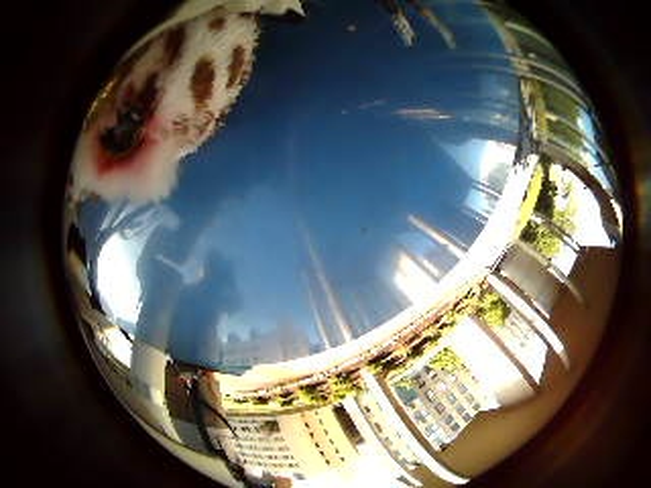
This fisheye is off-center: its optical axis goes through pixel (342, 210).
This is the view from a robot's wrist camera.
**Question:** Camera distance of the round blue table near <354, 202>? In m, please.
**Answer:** 0.111

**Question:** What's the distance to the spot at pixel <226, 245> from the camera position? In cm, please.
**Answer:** 8.7

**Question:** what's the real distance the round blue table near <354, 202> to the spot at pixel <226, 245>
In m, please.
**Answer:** 0.095

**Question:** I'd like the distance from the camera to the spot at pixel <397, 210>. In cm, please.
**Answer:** 13.3

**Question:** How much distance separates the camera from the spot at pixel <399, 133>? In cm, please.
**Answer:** 9.7

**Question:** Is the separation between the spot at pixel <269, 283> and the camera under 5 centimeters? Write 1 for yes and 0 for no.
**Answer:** 0

